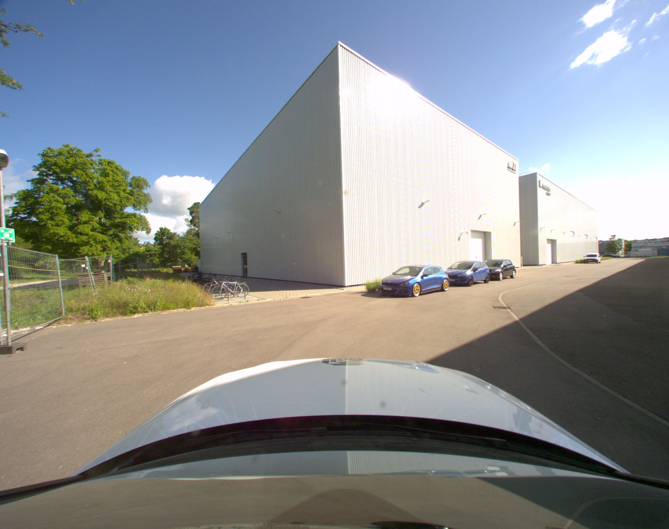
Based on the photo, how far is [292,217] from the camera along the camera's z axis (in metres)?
19.8

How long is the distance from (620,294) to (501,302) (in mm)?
4241

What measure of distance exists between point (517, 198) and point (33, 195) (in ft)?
214

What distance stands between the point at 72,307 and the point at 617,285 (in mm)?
22042

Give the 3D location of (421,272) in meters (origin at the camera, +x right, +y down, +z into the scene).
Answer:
(3.81, 0.45, 11.59)

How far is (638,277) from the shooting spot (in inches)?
612

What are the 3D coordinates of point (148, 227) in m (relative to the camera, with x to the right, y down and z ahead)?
(-42.25, -7.78, 55.51)

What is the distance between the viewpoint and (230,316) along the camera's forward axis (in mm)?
7727

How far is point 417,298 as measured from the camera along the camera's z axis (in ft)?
35.3

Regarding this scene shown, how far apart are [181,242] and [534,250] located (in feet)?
291

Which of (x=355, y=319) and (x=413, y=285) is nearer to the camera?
(x=355, y=319)

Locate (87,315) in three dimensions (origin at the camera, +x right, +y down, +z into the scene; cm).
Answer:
(-776, 159, 772)

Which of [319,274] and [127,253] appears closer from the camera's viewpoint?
[319,274]

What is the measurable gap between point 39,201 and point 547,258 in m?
73.4

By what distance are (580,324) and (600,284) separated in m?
9.97

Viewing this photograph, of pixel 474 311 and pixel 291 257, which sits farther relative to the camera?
pixel 291 257

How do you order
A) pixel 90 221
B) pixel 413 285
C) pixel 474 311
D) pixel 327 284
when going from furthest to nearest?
pixel 90 221, pixel 327 284, pixel 413 285, pixel 474 311

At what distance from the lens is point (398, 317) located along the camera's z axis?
697cm

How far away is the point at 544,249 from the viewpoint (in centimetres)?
4005

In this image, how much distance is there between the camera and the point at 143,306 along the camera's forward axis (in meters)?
8.56

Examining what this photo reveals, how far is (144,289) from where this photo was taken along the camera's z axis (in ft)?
33.8

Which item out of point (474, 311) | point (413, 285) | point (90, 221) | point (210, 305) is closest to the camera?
point (474, 311)

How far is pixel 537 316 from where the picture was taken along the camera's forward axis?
706 cm
